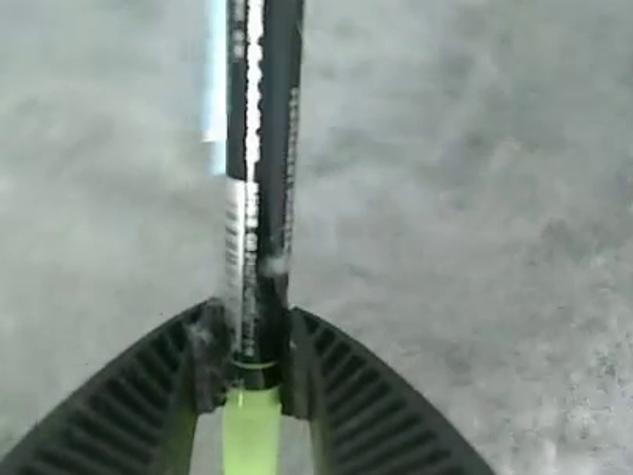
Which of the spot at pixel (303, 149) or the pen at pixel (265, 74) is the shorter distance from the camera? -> The pen at pixel (265, 74).
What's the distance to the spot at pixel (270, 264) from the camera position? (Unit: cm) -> Approx. 12.1 cm.
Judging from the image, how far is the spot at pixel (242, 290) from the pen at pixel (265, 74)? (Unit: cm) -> Approx. 3.8 cm.
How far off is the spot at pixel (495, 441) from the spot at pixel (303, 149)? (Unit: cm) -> Approx. 12.6 cm.
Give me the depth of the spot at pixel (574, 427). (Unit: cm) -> Approx. 25.2 cm.
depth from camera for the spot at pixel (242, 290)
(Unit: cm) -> Approx. 12.2 cm.
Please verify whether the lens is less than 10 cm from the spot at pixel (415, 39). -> No.
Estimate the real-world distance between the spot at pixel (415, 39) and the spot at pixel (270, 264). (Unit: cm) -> Approx. 10.7 cm.
